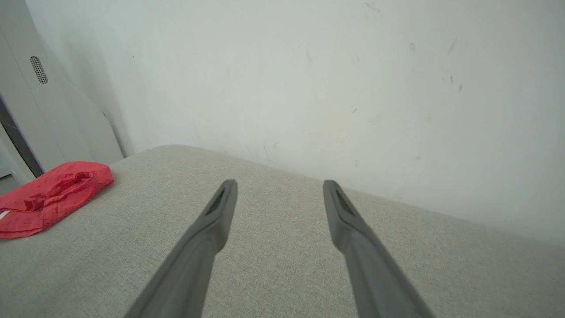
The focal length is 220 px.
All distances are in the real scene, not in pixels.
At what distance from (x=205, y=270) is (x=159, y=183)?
39.6 centimetres

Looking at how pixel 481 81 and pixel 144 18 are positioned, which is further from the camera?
pixel 144 18

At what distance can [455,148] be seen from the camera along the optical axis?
0.431 m

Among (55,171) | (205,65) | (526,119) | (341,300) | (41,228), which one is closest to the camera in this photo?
(341,300)

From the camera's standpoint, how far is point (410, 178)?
19.58 inches

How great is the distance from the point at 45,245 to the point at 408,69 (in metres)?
0.645

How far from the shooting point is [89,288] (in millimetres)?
230

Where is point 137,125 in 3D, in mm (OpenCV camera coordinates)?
(-613, -144, 917)

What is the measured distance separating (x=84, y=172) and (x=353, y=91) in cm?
54.7

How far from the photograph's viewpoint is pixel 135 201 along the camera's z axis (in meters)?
0.357

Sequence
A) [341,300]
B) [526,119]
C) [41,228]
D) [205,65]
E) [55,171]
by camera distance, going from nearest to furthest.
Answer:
[341,300], [41,228], [526,119], [55,171], [205,65]

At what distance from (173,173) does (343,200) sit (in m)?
0.428

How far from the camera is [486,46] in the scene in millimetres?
343

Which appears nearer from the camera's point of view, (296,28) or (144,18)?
(296,28)

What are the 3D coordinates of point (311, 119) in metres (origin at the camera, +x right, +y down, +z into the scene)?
(0.074, -0.099, 0.544)

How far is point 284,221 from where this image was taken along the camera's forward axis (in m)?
0.327

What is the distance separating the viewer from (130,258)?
26.2 centimetres

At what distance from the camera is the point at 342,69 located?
46.2 cm

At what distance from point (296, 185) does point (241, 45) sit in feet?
1.243

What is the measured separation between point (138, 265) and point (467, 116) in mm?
575

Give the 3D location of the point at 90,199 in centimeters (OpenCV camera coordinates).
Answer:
(-33.0, 7.0, 36.6)

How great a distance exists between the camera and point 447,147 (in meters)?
0.436

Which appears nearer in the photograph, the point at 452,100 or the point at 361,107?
the point at 452,100
